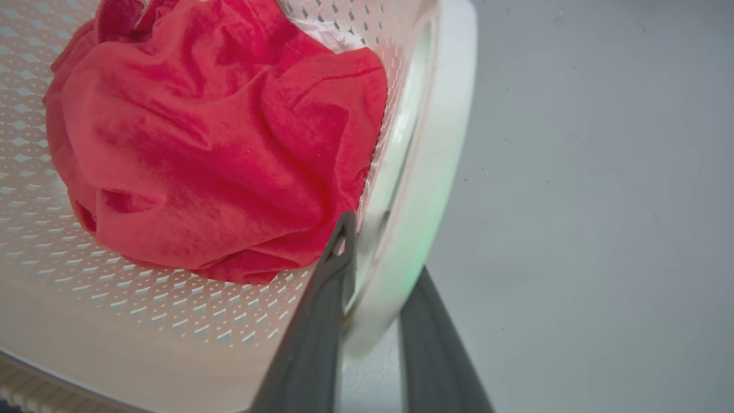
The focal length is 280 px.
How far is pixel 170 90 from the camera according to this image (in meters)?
0.185

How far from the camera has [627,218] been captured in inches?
9.69

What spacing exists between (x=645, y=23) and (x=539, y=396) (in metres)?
0.342

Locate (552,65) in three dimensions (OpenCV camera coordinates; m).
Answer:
(0.167, -0.123, 0.246)

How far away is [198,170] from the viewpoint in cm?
17.5

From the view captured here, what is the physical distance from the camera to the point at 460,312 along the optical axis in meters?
0.253

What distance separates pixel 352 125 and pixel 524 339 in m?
0.229

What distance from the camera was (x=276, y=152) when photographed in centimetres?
17.9

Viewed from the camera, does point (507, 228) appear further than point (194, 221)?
Yes

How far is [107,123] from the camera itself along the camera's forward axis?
0.170 m

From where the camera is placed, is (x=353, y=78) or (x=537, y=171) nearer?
(x=353, y=78)

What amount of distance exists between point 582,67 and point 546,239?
0.157 meters

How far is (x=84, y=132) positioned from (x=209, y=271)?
114 millimetres

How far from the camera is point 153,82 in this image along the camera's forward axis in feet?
0.612

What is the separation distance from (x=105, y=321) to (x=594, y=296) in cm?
36.7

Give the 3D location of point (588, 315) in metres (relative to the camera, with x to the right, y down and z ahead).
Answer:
(0.197, 0.100, 0.243)

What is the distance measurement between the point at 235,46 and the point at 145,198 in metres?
0.121

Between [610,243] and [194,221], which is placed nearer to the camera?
[194,221]

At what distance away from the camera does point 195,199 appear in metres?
0.169

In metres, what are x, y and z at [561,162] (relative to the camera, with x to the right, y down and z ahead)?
(0.176, -0.037, 0.251)

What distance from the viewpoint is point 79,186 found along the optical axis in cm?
19.1
